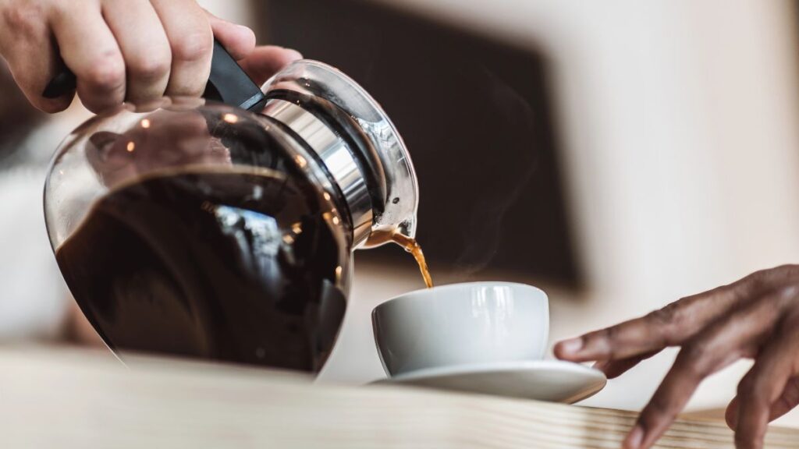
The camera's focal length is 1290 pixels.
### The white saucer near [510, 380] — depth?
Looks like 65.4 centimeters.

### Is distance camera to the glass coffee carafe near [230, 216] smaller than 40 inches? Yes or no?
Yes.

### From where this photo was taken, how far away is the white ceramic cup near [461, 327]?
Depth: 71.9 centimeters.

